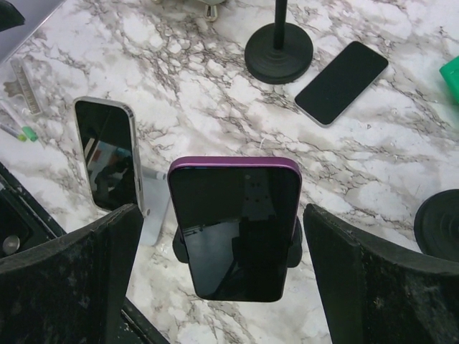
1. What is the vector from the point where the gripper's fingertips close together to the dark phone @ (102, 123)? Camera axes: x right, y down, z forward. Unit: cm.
(-13.5, -7.5, 15.7)
